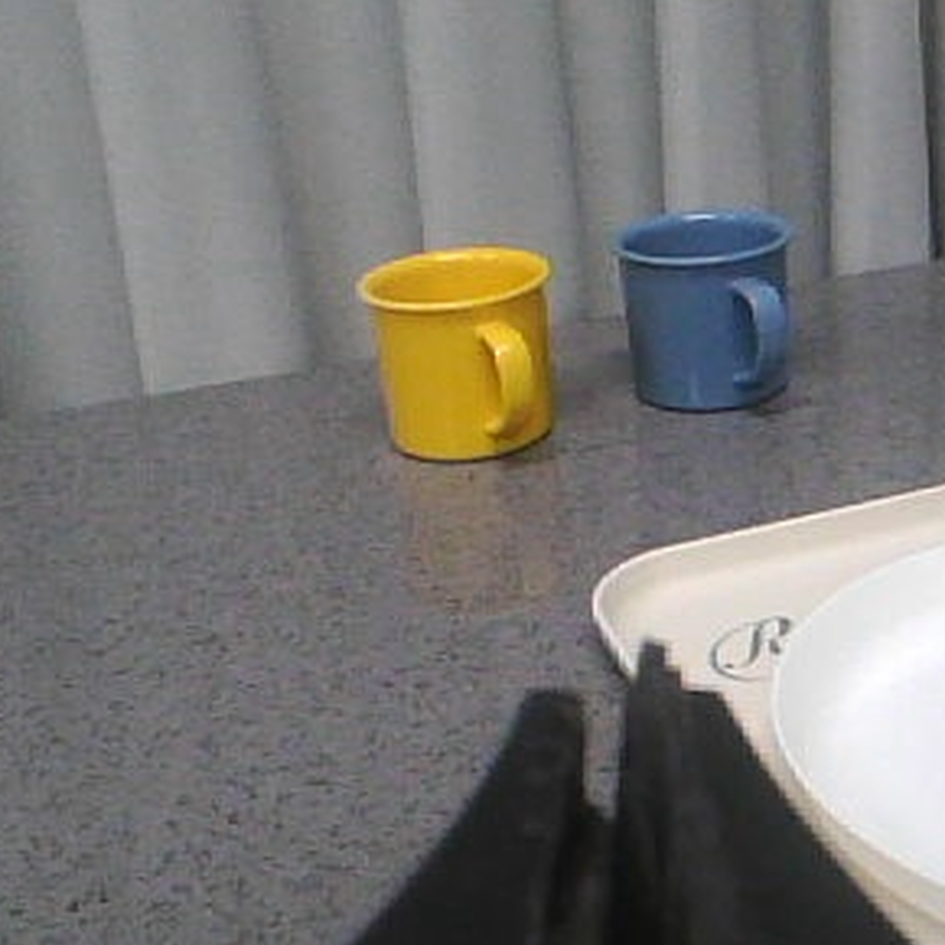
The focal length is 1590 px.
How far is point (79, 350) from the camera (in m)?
0.742
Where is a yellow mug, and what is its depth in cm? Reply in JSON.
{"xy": [457, 314], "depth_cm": 60.5}
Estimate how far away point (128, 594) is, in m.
0.552
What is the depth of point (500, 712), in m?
0.460
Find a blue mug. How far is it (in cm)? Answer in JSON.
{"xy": [705, 275], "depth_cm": 63.7}
